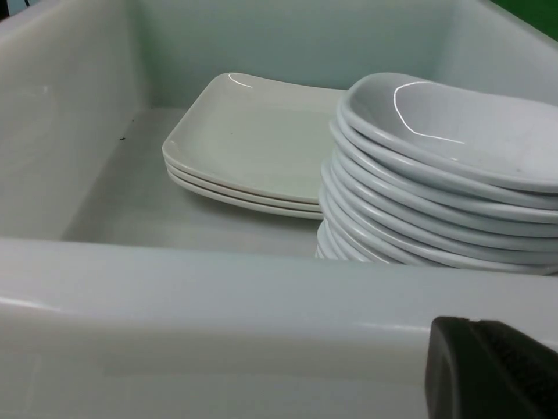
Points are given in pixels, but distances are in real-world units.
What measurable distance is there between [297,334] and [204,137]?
37.8cm

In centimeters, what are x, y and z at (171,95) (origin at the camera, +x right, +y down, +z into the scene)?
(-12.4, -13.2, 60.6)

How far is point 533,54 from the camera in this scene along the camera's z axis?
40.3 centimetres

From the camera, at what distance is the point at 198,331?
0.130m

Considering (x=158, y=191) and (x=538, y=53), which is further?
(x=158, y=191)

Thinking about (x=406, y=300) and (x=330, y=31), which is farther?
(x=330, y=31)

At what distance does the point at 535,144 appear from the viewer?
265mm

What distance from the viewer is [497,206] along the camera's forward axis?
195 mm

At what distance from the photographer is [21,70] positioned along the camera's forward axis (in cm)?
33.8

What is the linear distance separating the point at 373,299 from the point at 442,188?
0.273ft

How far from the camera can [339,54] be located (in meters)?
0.581

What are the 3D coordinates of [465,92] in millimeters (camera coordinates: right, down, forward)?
(102, -64, 290)

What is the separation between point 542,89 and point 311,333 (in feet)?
1.094

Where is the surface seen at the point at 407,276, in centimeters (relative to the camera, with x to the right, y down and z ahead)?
(3.6, 1.8, 14.6)

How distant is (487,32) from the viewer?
1.592ft

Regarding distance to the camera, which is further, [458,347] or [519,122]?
[519,122]

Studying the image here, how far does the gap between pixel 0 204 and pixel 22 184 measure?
0.028m

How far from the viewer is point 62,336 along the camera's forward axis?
13.3 centimetres

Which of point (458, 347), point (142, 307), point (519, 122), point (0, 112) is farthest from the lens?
point (0, 112)

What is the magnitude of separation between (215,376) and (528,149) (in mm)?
205

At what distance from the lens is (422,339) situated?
0.127m

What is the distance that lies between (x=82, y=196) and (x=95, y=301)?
1.063 ft

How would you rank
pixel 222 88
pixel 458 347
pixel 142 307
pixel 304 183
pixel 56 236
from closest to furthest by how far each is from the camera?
1. pixel 458 347
2. pixel 142 307
3. pixel 56 236
4. pixel 304 183
5. pixel 222 88
